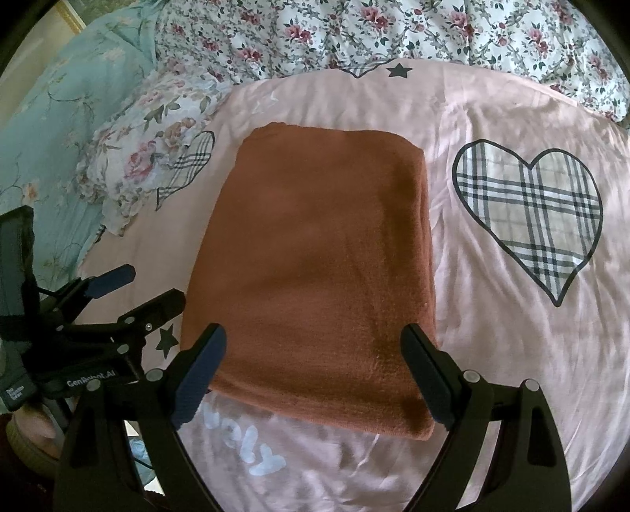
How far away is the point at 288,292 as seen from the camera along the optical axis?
193 millimetres

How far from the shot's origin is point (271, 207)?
0.232m

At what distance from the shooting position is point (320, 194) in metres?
0.222

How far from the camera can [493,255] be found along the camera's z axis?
0.177 meters

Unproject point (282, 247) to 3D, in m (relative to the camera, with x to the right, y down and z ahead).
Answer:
(-0.027, -0.010, 0.211)

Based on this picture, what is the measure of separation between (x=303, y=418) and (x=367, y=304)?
10.0 cm

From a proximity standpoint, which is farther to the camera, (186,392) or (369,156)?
(369,156)

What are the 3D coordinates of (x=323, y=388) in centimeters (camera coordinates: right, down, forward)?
(0.8, 9.3, 15.6)

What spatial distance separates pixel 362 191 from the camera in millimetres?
209

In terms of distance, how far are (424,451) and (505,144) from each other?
331 mm

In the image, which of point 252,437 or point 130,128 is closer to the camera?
point 252,437

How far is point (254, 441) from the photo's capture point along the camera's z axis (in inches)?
6.79

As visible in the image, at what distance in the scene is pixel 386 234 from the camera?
183 mm

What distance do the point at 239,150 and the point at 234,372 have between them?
10.68 inches

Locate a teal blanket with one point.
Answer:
(51,130)

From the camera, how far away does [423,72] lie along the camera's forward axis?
26.2 centimetres

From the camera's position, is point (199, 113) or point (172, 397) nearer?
point (172, 397)

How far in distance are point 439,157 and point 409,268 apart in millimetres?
163
